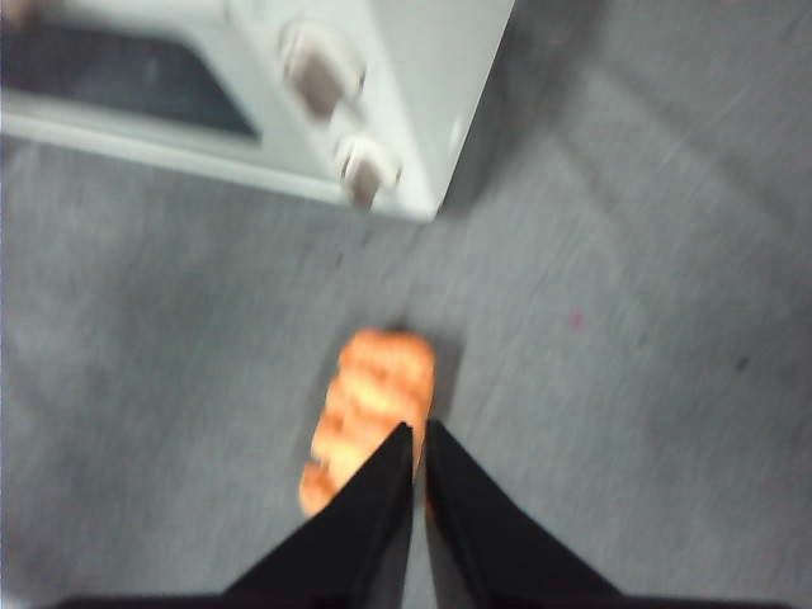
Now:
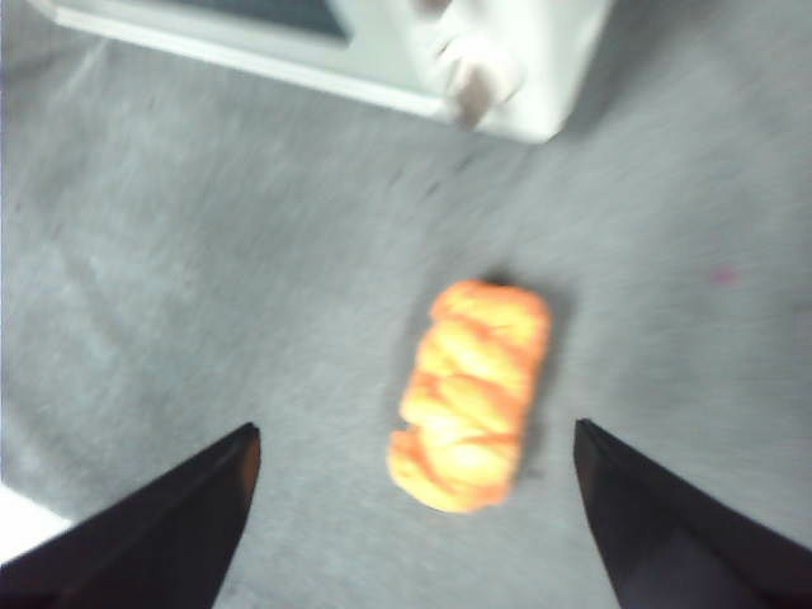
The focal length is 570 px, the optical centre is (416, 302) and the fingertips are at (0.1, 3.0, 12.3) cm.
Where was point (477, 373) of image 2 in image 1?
[376, 411]
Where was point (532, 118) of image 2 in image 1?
[415, 200]
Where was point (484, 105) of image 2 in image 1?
[374, 191]
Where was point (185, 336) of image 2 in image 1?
[106, 402]
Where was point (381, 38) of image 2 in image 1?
[285, 136]
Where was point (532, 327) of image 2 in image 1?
[422, 368]
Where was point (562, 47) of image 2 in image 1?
[431, 144]
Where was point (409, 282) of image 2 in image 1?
[319, 338]
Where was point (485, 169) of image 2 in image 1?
[383, 242]
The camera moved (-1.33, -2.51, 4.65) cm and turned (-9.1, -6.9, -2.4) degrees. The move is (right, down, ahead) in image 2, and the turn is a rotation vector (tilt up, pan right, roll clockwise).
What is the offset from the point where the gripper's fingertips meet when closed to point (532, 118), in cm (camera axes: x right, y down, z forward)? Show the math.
In image 1: (415, 200)
Lens distortion: small
With the camera's turn undone = (415, 200) rotated by (9.1, 6.9, 2.4) degrees = (492, 103)
Parallax in x = 492 - 532 = -40 px
Pixels from centre = 492 - 416 = 76 px
Depth = (focal length * move right - pixels from centre * move ahead) / parallax = (570 * (-1.33) - 76 * 4.65) / (-40) = (-758.1 - 353.4) / (-40) = -1111.5 / (-40) = 27.8 cm
Right of the camera = (x - centre x) * depth / focal length = (532 - 416) * 27.8 / 570 = 5.7 cm
Down from the camera = (y - centre y) * depth / focal length = (118 - 302) * 27.8 / 570 = -9.0 cm
From the fingertips = (right, down, depth) - fingertips = (5.7, -9.0, 27.8) - (0.1, 3.0, 12.3) = (5.6, -12.0, 15.5) cm
Would the fingertips close on that exact spot? no
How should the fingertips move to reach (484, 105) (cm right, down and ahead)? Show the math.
In image 1: (374, 191)
Lens distortion: small
With the camera's turn undone = (374, 191) rotated by (9.1, 6.9, 2.4) degrees = (449, 93)
Parallax in x = 449 - 484 = -35 px
Pixels from centre = 449 - 416 = 33 px
Depth = (focal length * move right - pixels from centre * move ahead) / parallax = (570 * (-1.33) - 33 * 4.65) / (-35) = (-758.1 - 153.45) / (-35) = -911.55 / (-35) = 26.0 cm
Right of the camera = (x - centre x) * depth / focal length = (484 - 416) * 26.0 / 570 = 3.1 cm
Down from the camera = (y - centre y) * depth / focal length = (105 - 302) * 26.0 / 570 = -9.0 cm
From the fingertips = (right, down, depth) - fingertips = (3.1, -9.0, 26.0) - (0.1, 3.0, 12.3) = (3.0, -12.0, 13.7) cm
Would the fingertips close on that exact spot? no
